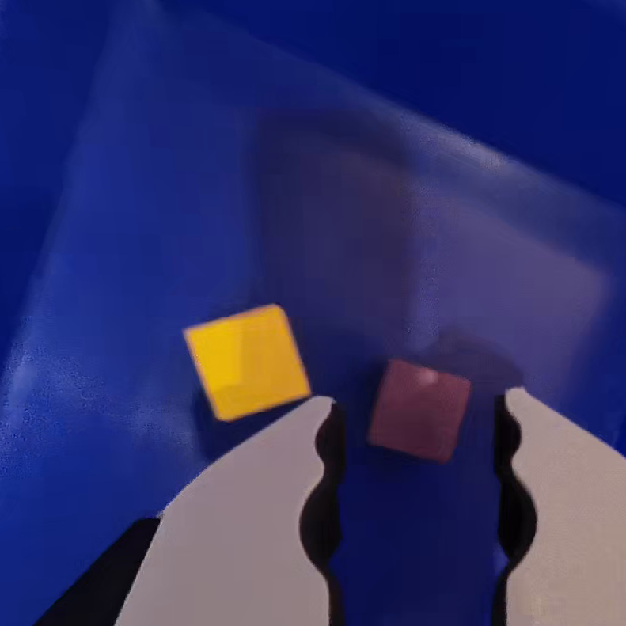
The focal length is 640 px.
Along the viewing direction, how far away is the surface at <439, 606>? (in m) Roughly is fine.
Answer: 0.19 m
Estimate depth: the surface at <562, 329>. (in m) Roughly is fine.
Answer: 0.20 m
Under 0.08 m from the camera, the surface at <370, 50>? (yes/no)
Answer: no
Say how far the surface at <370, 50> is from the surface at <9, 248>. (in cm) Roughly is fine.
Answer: 11 cm
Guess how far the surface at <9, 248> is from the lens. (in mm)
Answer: 189 mm
